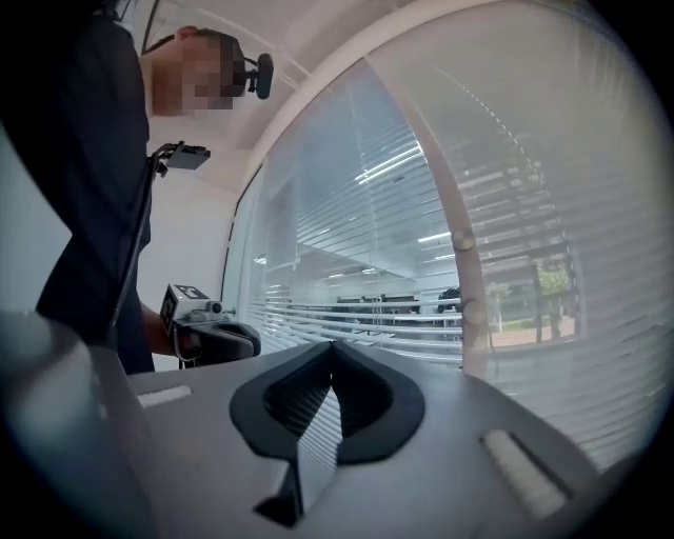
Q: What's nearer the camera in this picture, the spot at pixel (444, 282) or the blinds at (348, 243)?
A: The spot at pixel (444, 282).
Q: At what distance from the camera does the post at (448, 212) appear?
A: 20.6 centimetres.
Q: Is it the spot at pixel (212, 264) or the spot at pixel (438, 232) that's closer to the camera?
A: The spot at pixel (438, 232).
